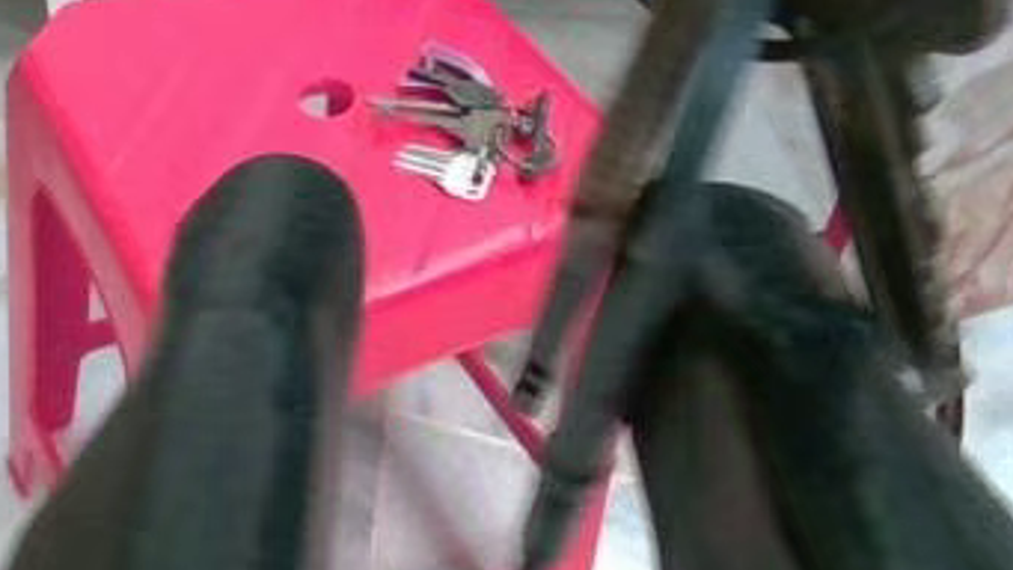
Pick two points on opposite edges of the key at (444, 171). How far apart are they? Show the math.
Real size ≈ 4.5 cm
Opposite edges: (396, 165), (490, 178)
Apparent size = √((490 - 396)² + (178 - 165)²) = 95 px
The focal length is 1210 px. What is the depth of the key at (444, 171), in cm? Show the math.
Depth = focal length × real size / apparent size = 1210 × 4.5 / 95 = 57.3 cm
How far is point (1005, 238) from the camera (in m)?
0.78
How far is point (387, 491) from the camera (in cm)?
96.2
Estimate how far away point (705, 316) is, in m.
0.09
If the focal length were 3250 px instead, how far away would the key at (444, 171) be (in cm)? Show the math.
Depth = focal length × real size / apparent size = 3250 × 4.5 / 95 = 153.9 cm
